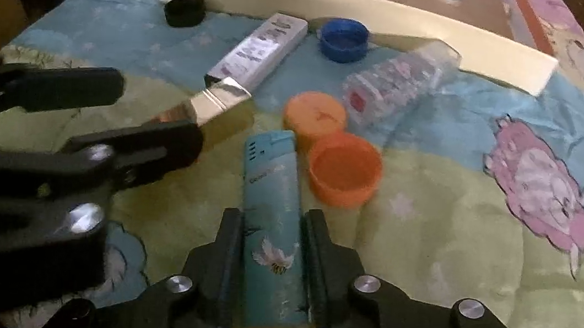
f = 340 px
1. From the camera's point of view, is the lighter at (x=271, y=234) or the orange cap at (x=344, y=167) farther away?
The orange cap sits farther back.
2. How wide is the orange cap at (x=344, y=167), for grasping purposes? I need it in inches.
Probably around 1.3 inches.
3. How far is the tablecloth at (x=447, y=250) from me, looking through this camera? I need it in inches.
4.7 inches, roughly.
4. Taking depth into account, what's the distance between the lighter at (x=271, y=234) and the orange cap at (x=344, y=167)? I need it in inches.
Around 1.7 inches.
